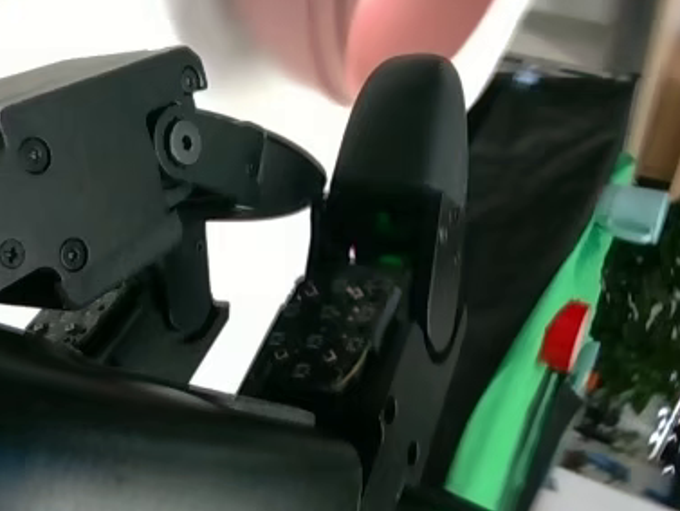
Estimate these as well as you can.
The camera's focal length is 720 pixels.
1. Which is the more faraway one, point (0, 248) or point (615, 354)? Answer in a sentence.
Given point (0, 248) and point (615, 354), the farther one from the lens is point (615, 354).
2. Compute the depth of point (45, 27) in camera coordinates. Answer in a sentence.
Measured from the camera, point (45, 27) is 24.8 cm away.
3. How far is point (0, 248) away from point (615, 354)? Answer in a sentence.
From point (0, 248) to point (615, 354) it is 400.8 cm.
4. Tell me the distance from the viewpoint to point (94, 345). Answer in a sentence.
In camera coordinates, point (94, 345) has a depth of 11.4 cm.
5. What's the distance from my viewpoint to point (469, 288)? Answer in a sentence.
Point (469, 288) appears at a camera distance of 94.2 cm.
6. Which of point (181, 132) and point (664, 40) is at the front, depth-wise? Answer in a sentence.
Looking at point (181, 132) and point (664, 40), the camera sits closer to point (181, 132).
